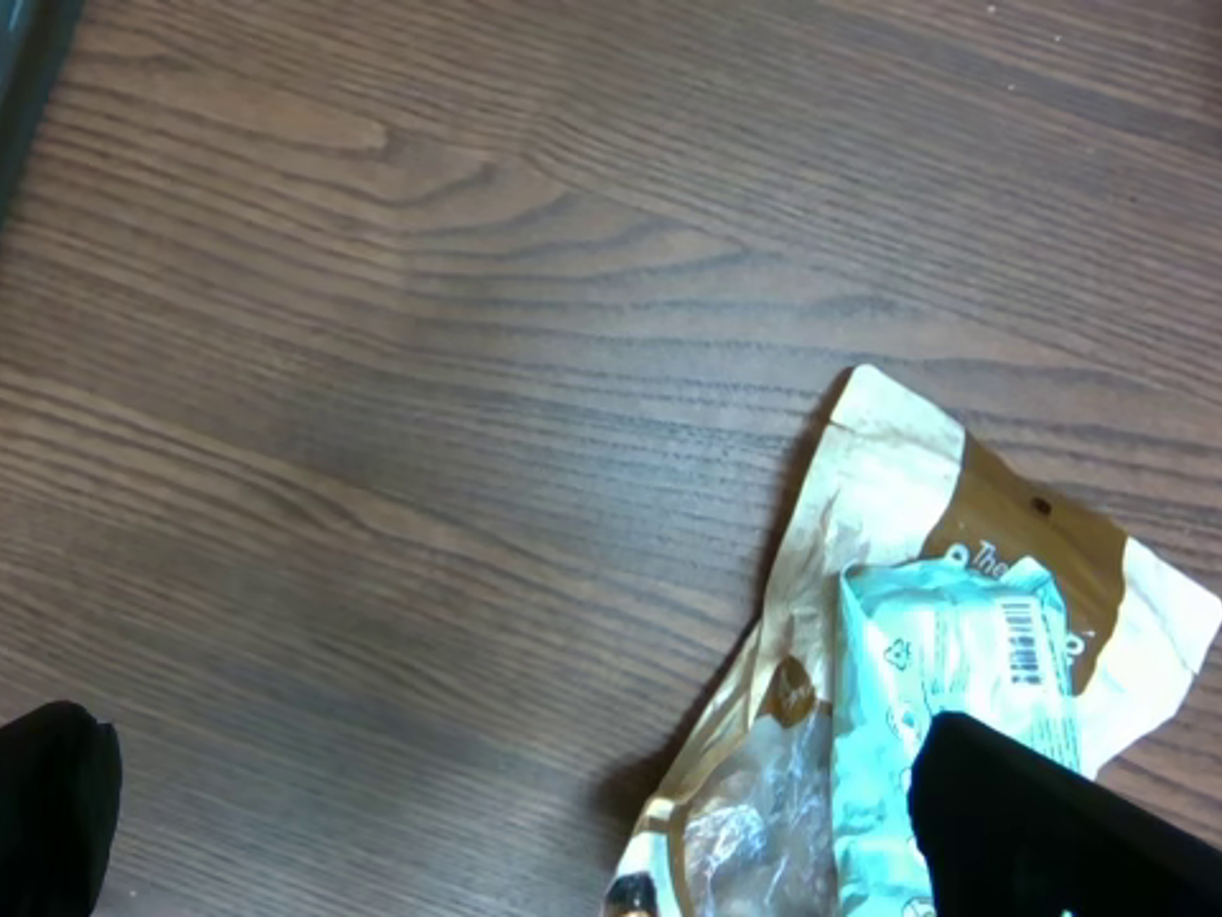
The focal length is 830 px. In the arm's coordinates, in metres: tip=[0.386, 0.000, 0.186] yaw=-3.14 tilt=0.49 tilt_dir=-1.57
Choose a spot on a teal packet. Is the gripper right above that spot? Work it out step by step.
Teal packet: at (950, 638)
Spot straight below the gripper: (495, 574)
Offset right in the image ≈ 0.132 m
Offset up in the image ≈ -0.011 m
Image right, in the arm's axes = (cos(yaw), sin(yaw)) = (cos(-3.14), sin(-3.14)) = (-1.000, -0.002)
Image up, in the arm's axes = (-sin(yaw), cos(yaw)) = (0.002, -1.000)
Move = offset right × image right + offset up × image up = 0.132 × (-1.000, -0.002) + (-0.011) × (0.002, -1.000) = (-0.132, 0.011) m
Target = tip + move = (0.386, 0.000) + (-0.132, 0.011) = (0.254, 0.011) m
Distance to move = √((-0.132)² + 0.011²) = 0.132 m
Lined up (within 0.02 m)? 0.132 ≥ 0.02, so no
